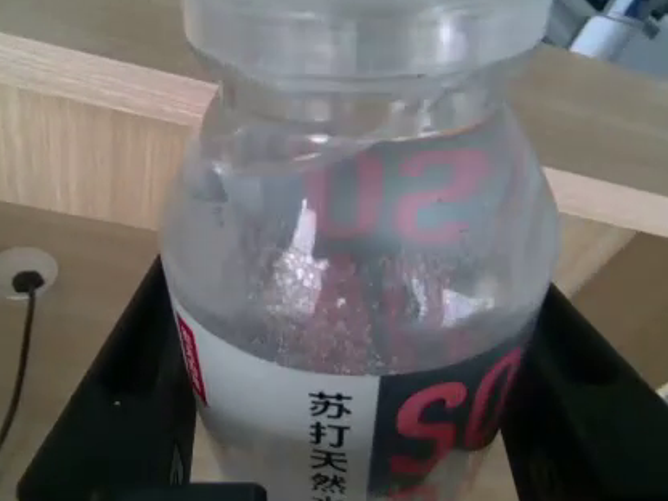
the depth at the point at (74,182)? Measure in centimeters. Return JSON. Answer: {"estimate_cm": 44.0}
Hey, which is nearer the camera, the point at (52,172) or the point at (15,373)? Return JSON. Answer: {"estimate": "point at (15,373)"}
What's the depth to the point at (122,289)? Measure in centimeters. Return JSON. Answer: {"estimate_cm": 44.1}
